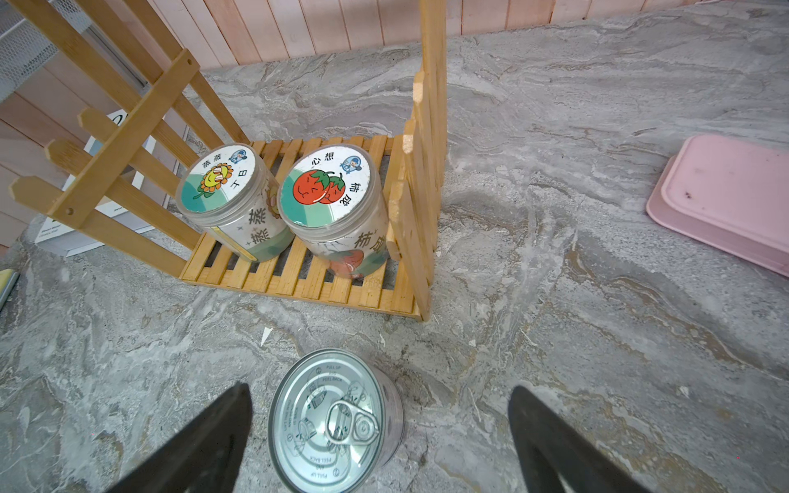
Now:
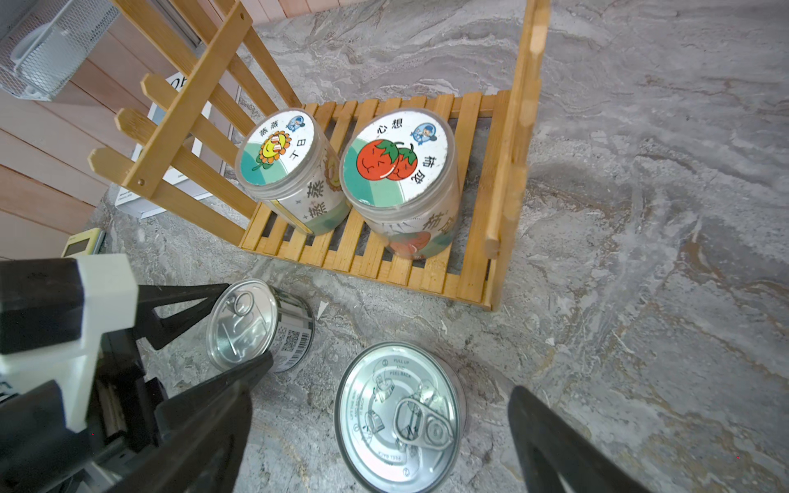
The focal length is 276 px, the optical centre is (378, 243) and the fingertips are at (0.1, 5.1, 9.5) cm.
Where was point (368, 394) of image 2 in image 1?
[302, 403]
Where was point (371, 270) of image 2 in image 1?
[314, 292]
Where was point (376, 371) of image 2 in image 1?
[309, 380]
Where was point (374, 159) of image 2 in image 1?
[308, 186]
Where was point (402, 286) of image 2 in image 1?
[342, 304]
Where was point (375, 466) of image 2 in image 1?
[306, 471]
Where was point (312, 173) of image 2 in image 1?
[253, 201]
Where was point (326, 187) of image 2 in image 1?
[268, 214]
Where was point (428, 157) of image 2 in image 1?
[354, 183]
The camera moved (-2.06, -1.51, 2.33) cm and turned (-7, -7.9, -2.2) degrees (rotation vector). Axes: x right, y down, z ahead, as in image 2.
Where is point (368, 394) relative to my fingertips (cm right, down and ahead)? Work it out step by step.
Match in image 1: (302, 403)
Lens distortion: small
Corrected for the turn = (302, 403) rotated by (7, 7.9, 2.2) degrees = (340, 355)
Parallax in y = 355 - 394 = -39 px
Pixels from centre = 355 - 243 = 112 px
Depth = (focal length × move down - pixels from centre × move ahead) / parallax = (276 × (-1.51) - 112 × 2.33) / (-39) = (-416.76 - 260.96) / (-39) = -677.72 / (-39) = 17.4 cm
Right of the camera ≈ -0.6 cm
Down from the camera ≈ 8.9 cm
From the fingertips = (right, down, depth) - fingertips = (-0.6, 8.9, 17.4) - (0.1, 5.1, 9.5) = (-0.7, 3.8, 7.9) cm
Between the fingers? no
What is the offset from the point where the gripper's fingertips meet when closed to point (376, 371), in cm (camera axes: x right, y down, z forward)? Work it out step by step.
Match in image 1: (309, 380)
Lens distortion: small
Corrected for the turn = (309, 380) rotated by (7, 7.9, 2.2) degrees = (347, 336)
Parallax in y = 336 - 371 = -35 px
Pixels from centre = 336 - 243 = 93 px
Depth = (focal length × move down - pixels from centre × move ahead) / parallax = (276 × (-1.51) - 93 × 2.33) / (-35) = (-416.76 - 216.69) / (-35) = -633.45 / (-35) = 18.1 cm
Right of the camera ≈ -0.2 cm
Down from the camera ≈ 7.8 cm
From the fingertips = (right, down, depth) - fingertips = (-0.2, 7.8, 18.1) - (0.1, 5.1, 9.5) = (-0.3, 2.7, 8.6) cm
Between the fingers? no
